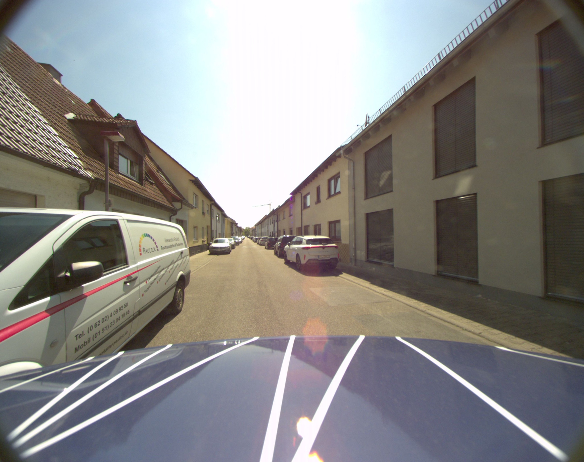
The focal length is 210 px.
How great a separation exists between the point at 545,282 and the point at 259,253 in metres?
17.8

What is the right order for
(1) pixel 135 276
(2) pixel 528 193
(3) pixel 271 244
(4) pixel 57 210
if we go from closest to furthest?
(1) pixel 135 276 → (2) pixel 528 193 → (4) pixel 57 210 → (3) pixel 271 244

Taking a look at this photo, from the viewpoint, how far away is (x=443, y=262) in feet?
19.6

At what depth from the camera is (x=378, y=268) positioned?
8659 millimetres

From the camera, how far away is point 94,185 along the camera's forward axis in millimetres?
5529

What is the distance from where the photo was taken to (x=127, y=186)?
7.96 m

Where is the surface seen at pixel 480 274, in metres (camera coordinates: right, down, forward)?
(4.45, 0.97, 4.86)

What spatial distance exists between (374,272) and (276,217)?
3054cm

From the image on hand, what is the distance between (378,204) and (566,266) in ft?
17.7

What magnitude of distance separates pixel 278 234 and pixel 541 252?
32.1 m

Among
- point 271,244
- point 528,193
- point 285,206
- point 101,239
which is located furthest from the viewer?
point 285,206

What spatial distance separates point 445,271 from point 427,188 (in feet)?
8.24

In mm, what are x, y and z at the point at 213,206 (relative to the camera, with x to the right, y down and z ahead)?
(-10697, -3493, 27372)

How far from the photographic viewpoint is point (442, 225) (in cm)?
595

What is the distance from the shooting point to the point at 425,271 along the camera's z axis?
6366 mm

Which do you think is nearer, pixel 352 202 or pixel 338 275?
pixel 338 275

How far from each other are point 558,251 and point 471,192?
1928 mm

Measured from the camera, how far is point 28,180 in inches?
166

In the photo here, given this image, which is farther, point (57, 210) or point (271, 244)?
point (271, 244)

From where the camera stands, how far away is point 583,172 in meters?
3.37

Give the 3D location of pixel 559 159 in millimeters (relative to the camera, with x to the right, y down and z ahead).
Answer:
(4710, -1301, 3630)

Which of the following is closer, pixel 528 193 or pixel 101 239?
pixel 101 239

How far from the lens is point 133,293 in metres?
2.56
